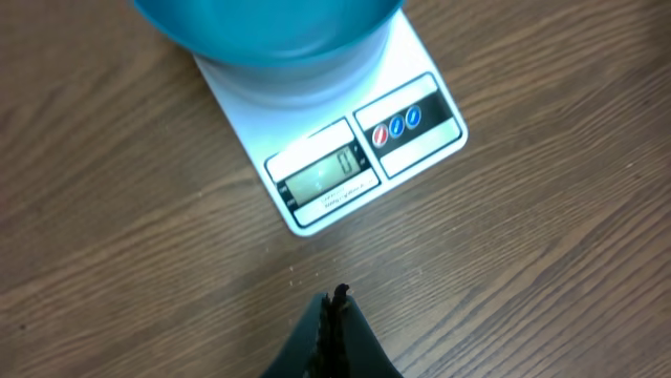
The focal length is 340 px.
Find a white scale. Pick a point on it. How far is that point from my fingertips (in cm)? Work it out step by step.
Where the fingertips would meet: at (333, 310), depth ≈ 9.5 cm
White scale: at (343, 130), depth ≈ 24.4 cm
Forward = object depth - fingertip depth = 24.4 - 9.5 = 14.9 cm
Right of the fingertips ≈ 0.6 cm
Down from the fingertips ≈ -7.6 cm
Straight-line distance = √(forward² + right² + down²) = √(14.9² + 0.6² + (-7.6)²) = 16.7 cm
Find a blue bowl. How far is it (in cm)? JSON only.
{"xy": [257, 33], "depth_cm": 22.8}
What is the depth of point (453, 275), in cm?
26.1
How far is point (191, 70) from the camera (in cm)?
26.4
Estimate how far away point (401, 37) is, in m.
0.252
